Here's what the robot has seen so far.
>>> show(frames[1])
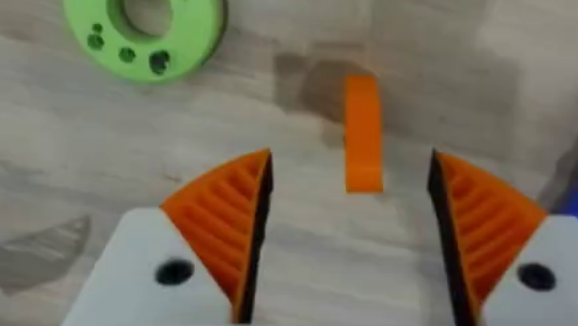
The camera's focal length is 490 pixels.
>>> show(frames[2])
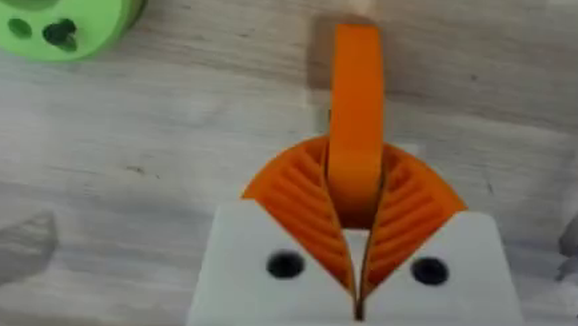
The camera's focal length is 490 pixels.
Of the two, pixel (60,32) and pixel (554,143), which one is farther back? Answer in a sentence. The more distant is pixel (554,143).
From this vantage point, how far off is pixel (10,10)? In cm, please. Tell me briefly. Depth: 21.7 cm.
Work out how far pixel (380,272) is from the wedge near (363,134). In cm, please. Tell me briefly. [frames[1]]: Roughly 16.6 cm.
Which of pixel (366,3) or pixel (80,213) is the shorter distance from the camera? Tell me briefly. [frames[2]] Pixel (366,3), I think.
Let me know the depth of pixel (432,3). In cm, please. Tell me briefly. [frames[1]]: 28.8 cm or so.
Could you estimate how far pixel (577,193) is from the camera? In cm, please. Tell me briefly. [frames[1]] Close to 31.9 cm.
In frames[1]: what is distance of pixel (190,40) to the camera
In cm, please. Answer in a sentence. Its depth is about 29.0 cm.
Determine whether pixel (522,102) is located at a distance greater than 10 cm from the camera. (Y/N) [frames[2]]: Y
